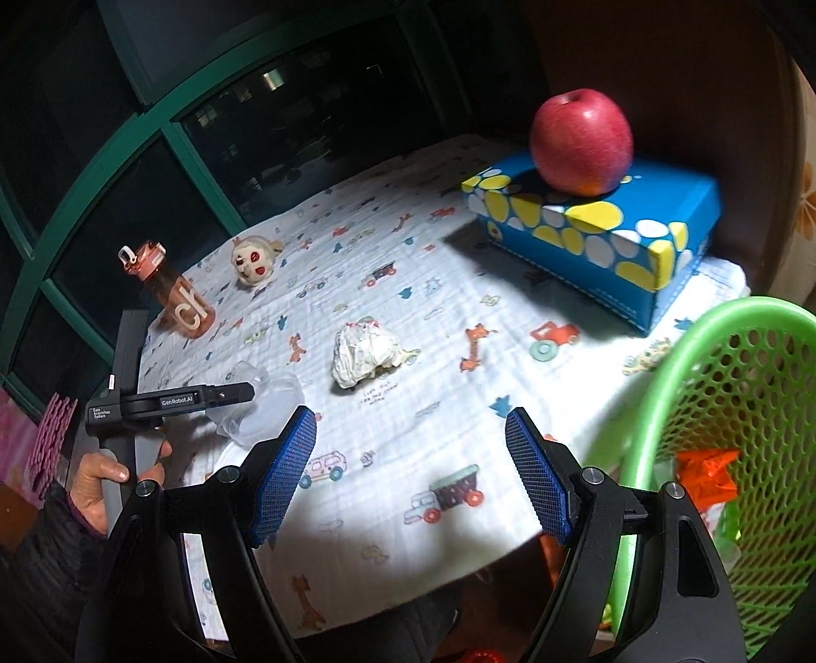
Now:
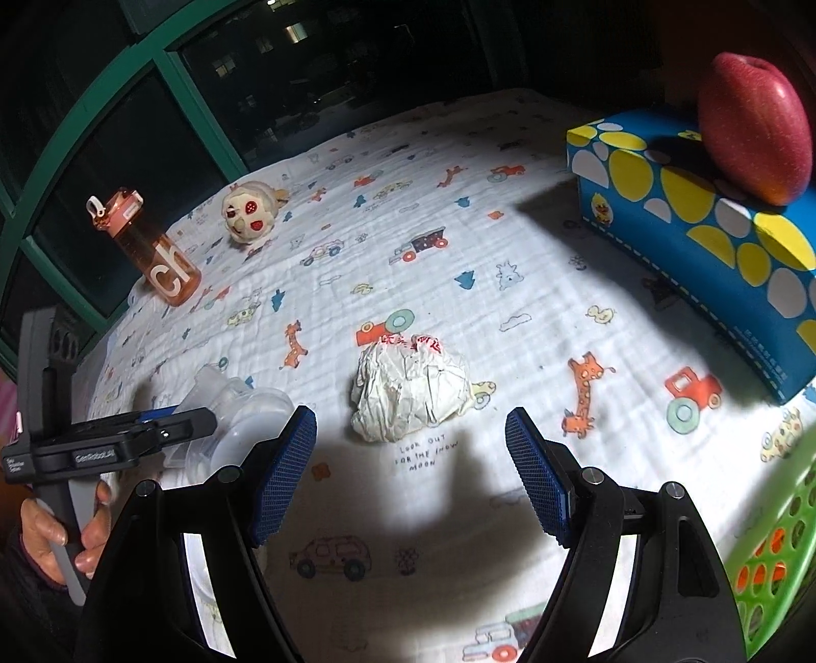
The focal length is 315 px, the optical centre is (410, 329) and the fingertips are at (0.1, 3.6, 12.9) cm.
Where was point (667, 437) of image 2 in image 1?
[530, 364]
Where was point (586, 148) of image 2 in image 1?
[472, 193]
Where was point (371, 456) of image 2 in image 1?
[347, 401]
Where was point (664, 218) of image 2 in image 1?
[519, 228]
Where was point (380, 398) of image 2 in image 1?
[346, 353]
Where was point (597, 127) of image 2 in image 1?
[482, 175]
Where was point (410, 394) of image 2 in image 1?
[361, 348]
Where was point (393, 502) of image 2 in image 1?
[359, 424]
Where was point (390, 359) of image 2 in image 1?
[351, 333]
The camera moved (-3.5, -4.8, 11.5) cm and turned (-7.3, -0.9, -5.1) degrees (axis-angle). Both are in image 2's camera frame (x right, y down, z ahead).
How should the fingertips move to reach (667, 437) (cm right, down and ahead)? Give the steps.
Match in image 1: (530, 364)
Lens distortion: too large to triangulate
Estimated depth ~ 11.2 cm
Right of the camera ~ 12.9 cm
Down from the camera ~ 5.5 cm
From the fingertips = (right, down, depth) - fingertips = (12.9, 5.5, 11.2) - (0.1, 3.6, 12.9) = (12.8, 1.9, -1.7) cm
If I closed now, would that point be between the fingertips? no
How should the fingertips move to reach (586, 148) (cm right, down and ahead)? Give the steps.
Match in image 1: (472, 193)
Lens distortion: too large to triangulate
Estimated depth ~ 15.8 cm
Right of the camera ~ 11.6 cm
Down from the camera ~ -11.9 cm
From the fingertips = (right, down, depth) - fingertips = (11.6, -11.9, 15.8) - (0.1, 3.6, 12.9) = (11.5, -15.5, 2.9) cm
If I closed now, would that point be between the fingertips? no
